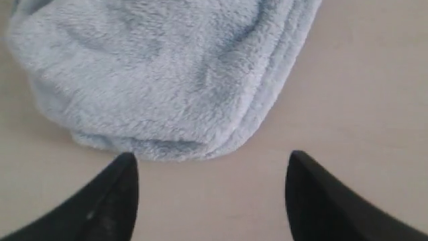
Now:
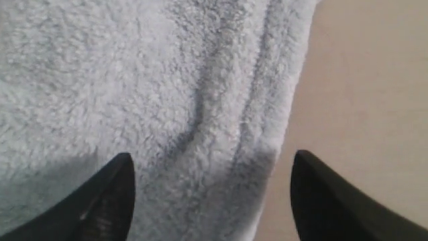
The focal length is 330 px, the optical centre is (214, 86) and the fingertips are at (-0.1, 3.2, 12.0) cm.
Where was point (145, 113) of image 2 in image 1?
[231, 8]
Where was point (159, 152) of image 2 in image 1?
[231, 36]
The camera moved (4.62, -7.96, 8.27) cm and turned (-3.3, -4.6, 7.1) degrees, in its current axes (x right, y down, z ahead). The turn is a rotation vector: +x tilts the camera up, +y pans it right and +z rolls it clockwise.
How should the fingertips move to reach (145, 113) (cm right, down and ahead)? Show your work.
Same point in image 1: (231, 8)
Lens distortion: small
With the camera's turn undone = (231, 8) rotated by (3.3, 4.6, -7.1) degrees = (247, -16)
Shift in y = -16 − 113 = -129 px
Pixels from centre = -16 − 86 = -102 px
Depth = (focal length × move down − pixels from centre × move ahead) ÷ shift = (330 × (-7.96) − (-102) × 8.27) ÷ (-129) = (-2626.8 − (-843.54)) ÷ (-129) = -1783.26 ÷ (-129) = 13.8 cm
Right of the camera = (x − centre x) × depth ÷ focal length = (145 − 214) × 13.8 ÷ 330 = -2.9 cm
Down from the camera = (y − centre y) × depth ÷ focal length = (113 − 86) × 13.8 ÷ 330 = 1.1 cm
Offset = (right, down, depth) − fingertips = (-2.9, 1.1, 13.8) − (-0.1, 3.2, 12.0) = (-2.8, -2.1, 1.8) cm
Between the fingers? no
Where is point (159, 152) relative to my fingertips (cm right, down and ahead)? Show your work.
Same point in image 1: (231, 36)
Lens distortion: small
With the camera's turn undone = (231, 36) rotated by (3.3, 4.6, -7.1) degrees = (250, 13)
Shift in y = 13 − 152 = -139 px
Pixels from centre = 13 − 86 = -73 px
Depth = (focal length × move down − pixels from centre × move ahead) ÷ shift = (330 × (-7.96) − (-73) × 8.27) ÷ (-139) = (-2626.8 − (-603.71)) ÷ (-139) = -2023.09 ÷ (-139) = 14.6 cm
Right of the camera = (x − centre x) × depth ÷ focal length = (159 − 214) × 14.6 ÷ 330 = -2.4 cm
Down from the camera = (y − centre y) × depth ÷ focal length = (152 − 86) × 14.6 ÷ 330 = 2.9 cm
Offset = (right, down, depth) − fingertips = (-2.4, 2.9, 14.6) − (-0.1, 3.2, 12.0) = (-2.3, -0.3, 2.6) cm
Between the fingers? no
